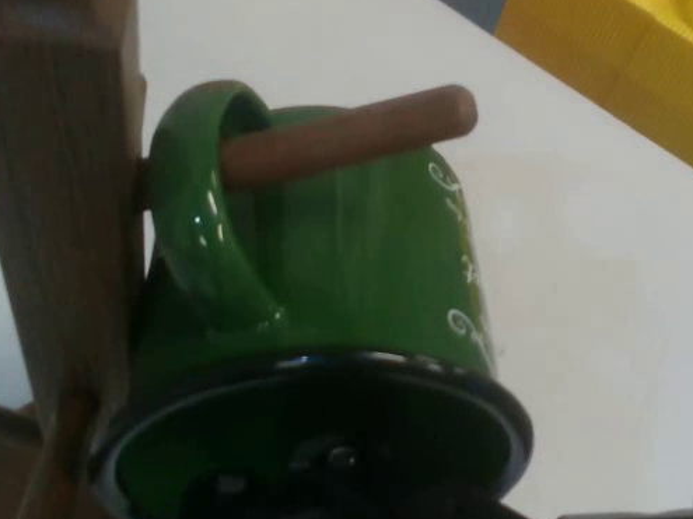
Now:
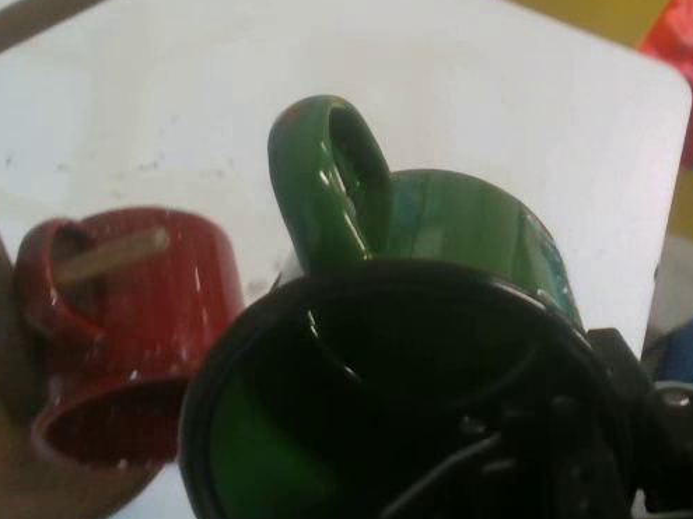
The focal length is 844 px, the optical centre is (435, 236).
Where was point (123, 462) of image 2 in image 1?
out of view
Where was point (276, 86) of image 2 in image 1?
hidden
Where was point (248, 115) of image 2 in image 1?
hidden
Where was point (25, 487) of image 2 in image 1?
out of view
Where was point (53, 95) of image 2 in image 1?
hidden
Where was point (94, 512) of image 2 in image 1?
out of view
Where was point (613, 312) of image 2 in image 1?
out of view
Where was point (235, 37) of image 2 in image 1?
hidden
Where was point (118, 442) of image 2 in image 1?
out of view
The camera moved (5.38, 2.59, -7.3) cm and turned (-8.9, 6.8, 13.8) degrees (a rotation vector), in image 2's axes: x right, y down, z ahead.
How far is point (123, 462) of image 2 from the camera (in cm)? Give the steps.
Match in image 1: out of view, so can't triangulate
Depth ≈ 38.8 cm
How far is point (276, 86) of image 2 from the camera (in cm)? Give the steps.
Match in image 1: hidden, so can't triangulate
Depth ≈ 57.3 cm
